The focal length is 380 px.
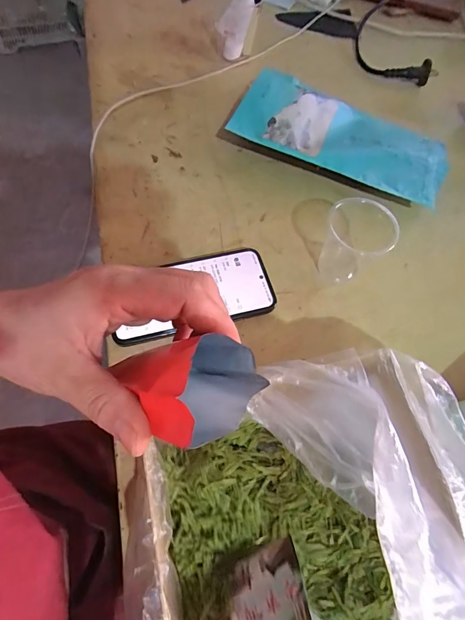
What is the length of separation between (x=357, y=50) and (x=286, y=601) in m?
0.72

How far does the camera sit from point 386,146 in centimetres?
47.8

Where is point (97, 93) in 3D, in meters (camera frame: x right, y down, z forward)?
(-0.183, -0.293, 0.511)

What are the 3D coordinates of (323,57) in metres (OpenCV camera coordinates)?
(0.149, -0.415, 0.619)

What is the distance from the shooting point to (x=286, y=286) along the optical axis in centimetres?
40.0

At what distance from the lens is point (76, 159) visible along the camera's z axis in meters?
1.44

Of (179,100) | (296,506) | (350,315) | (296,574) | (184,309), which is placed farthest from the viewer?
(179,100)

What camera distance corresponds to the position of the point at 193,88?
53.0cm

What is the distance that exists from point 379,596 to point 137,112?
565 mm

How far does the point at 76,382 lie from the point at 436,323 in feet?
1.20

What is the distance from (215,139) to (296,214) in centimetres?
15.7

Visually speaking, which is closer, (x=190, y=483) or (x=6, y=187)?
(x=190, y=483)

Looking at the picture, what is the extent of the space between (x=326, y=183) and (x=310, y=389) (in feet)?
1.02

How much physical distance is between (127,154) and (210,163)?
10.2 centimetres

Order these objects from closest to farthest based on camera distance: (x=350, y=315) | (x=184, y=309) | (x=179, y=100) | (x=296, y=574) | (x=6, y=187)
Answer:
(x=184, y=309) → (x=296, y=574) → (x=350, y=315) → (x=179, y=100) → (x=6, y=187)

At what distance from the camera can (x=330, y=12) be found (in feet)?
2.10

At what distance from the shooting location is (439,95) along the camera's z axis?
561 mm

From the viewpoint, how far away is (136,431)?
166mm

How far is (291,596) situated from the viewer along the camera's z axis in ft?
0.78

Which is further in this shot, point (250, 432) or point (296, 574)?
point (250, 432)

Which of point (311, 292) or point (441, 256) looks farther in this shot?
point (441, 256)

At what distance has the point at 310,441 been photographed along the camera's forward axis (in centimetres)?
24.9

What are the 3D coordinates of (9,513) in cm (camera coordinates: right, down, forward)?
(-12.4, 11.4, 21.0)
